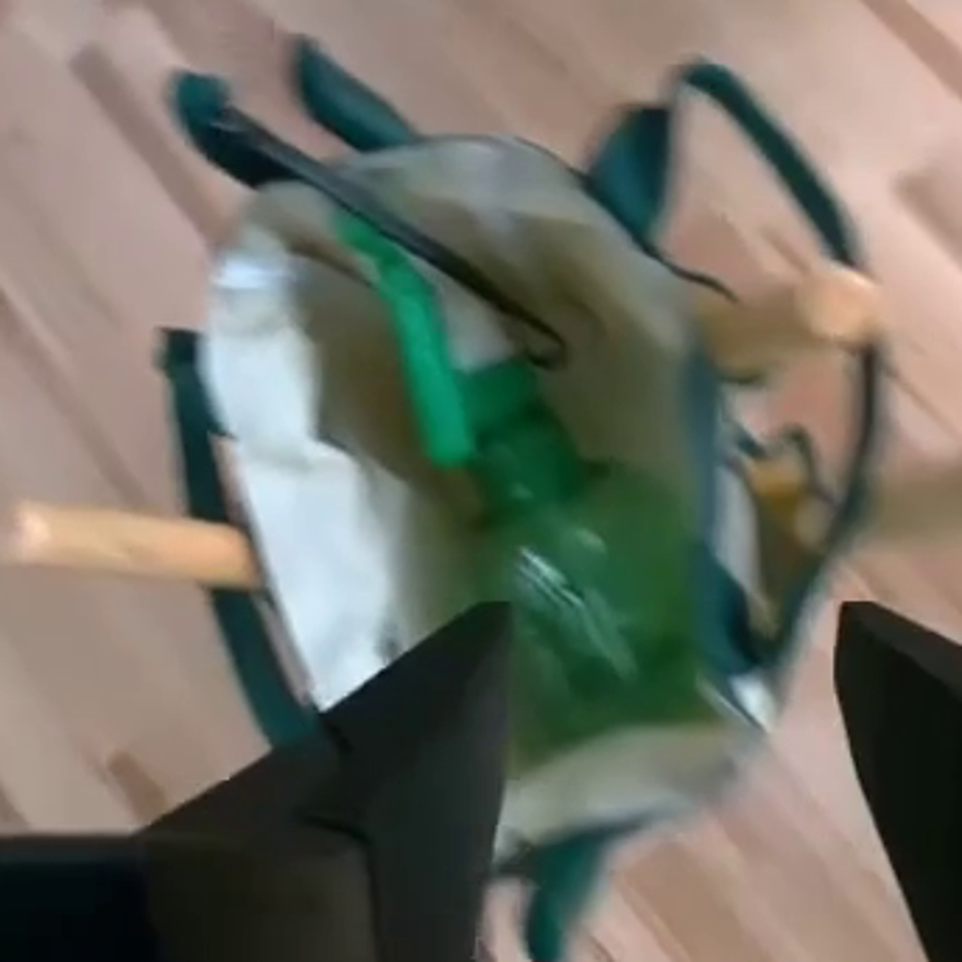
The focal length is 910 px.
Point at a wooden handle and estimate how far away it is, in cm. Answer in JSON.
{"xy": [62, 535], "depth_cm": 19.8}
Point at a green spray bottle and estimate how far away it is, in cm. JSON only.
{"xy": [583, 521], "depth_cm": 28.0}
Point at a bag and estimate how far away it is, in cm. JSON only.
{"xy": [292, 395], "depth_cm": 24.9}
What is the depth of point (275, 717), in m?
0.244
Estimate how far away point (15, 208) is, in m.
0.407
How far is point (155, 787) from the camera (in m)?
0.381
